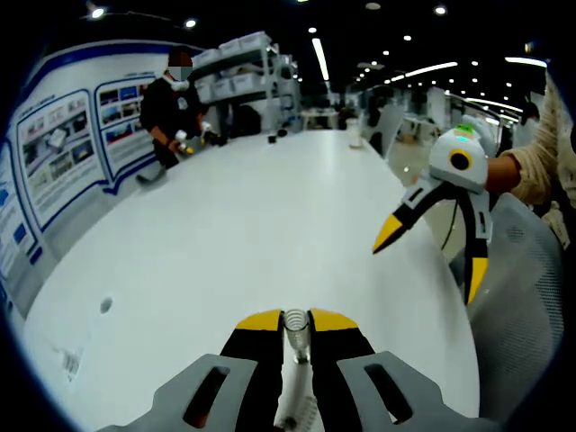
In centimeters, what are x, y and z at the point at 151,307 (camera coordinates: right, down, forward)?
(-22.0, 13.8, 22.0)

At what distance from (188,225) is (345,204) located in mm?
369

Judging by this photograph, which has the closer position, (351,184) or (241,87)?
(351,184)

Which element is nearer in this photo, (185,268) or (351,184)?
(185,268)

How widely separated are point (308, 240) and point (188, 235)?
0.26 meters

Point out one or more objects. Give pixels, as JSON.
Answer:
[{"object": "person", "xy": [175, 109]}]

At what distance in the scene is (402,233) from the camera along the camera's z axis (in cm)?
19.3

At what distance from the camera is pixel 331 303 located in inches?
8.75

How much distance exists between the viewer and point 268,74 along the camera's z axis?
1.58 metres

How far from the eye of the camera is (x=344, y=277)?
10.04 inches

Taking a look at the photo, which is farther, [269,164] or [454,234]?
[454,234]

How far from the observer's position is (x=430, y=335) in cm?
15.3

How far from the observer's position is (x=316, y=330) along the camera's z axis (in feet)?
0.27

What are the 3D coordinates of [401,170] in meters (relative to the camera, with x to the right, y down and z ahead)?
(1.828, -0.818, 2.692)

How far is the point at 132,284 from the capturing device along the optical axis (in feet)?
0.84

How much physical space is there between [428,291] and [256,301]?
24.2 centimetres

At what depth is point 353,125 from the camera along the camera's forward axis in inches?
31.49

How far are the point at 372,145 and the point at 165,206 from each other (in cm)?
118.4
